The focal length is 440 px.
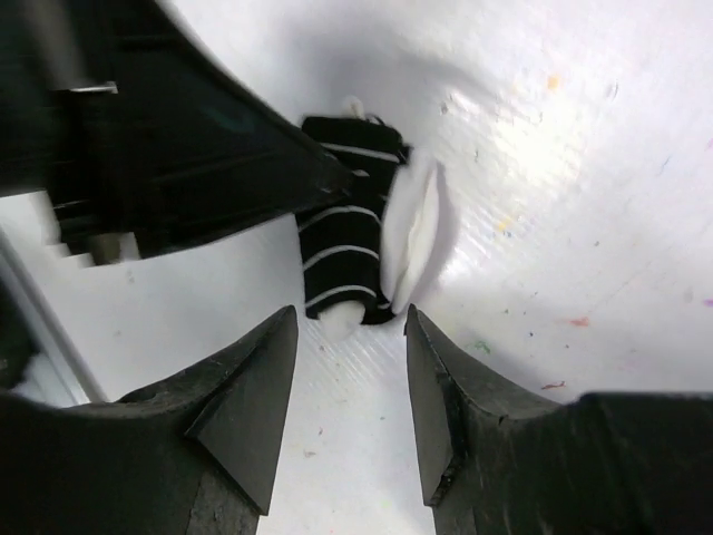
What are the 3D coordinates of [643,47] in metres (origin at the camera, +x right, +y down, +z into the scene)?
(0.100, -0.078, 0.156)

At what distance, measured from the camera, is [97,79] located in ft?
0.366

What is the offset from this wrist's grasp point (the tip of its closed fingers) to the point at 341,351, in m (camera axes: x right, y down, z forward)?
(-0.007, 0.024, 0.066)

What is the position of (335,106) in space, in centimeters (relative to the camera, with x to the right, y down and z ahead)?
(-1.5, -7.7, 21.3)

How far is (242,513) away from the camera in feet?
0.291

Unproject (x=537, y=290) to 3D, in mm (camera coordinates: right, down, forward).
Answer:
(69, 10, 174)

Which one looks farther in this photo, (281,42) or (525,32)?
(281,42)

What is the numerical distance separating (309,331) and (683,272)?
16.1 cm

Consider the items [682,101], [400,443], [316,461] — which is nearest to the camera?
[682,101]

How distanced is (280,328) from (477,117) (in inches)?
4.82

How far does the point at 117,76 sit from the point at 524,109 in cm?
14.3

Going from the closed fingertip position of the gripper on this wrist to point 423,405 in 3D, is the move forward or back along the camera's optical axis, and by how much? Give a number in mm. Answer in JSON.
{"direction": "back", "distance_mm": 47}

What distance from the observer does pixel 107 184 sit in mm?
122

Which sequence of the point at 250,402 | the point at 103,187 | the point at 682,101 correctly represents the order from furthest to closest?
the point at 682,101 > the point at 103,187 > the point at 250,402

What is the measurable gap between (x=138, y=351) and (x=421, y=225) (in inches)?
8.34

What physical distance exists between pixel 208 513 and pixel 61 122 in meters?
0.099

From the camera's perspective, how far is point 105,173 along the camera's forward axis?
12.1 cm

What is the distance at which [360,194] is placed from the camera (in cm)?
17.9

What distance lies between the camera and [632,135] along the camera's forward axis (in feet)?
0.519

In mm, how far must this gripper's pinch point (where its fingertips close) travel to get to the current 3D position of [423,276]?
57

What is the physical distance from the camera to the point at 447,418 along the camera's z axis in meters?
0.071

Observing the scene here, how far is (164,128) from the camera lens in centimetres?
13.2

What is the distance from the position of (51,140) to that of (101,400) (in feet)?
0.829

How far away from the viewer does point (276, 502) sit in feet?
0.772

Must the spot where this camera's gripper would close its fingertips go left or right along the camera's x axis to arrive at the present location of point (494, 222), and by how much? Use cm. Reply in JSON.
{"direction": "right", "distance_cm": 5.9}

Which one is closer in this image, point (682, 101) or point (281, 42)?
point (682, 101)

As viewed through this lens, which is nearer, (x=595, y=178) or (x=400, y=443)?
(x=595, y=178)
